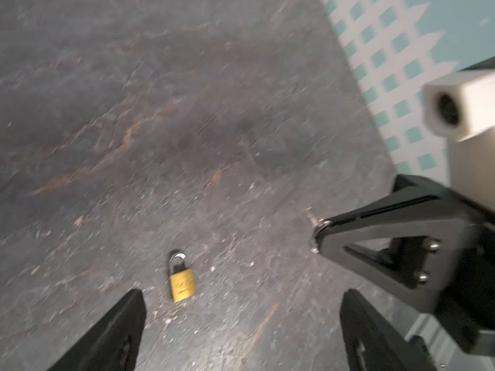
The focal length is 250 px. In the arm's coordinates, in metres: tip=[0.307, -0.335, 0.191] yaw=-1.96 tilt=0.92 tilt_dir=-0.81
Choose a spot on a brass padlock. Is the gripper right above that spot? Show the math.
Brass padlock: at (182, 283)
Spot straight below the gripper: (151, 277)
Gap right in the image ≈ 0.029 m
Gap up in the image ≈ -0.004 m
Image right, in the arm's axes = (cos(yaw), sin(yaw)) = (cos(-1.96), sin(-1.96)) = (-0.379, -0.925)
Image up, in the arm's axes = (-sin(yaw), cos(yaw)) = (0.925, -0.379)
Move = gap right · image right + gap up · image up = 0.029 · (-0.379, -0.925) + (-0.004) · (0.925, -0.379) = (-0.015, -0.025) m
New position = tip + move = (0.307, -0.335) + (-0.015, -0.025) = (0.292, -0.360) m
Length of the move = √((-0.015)² + (-0.025)²) = 0.029 m
Lined up (within 0.02 m)? 0.029 ≥ 0.02, so no
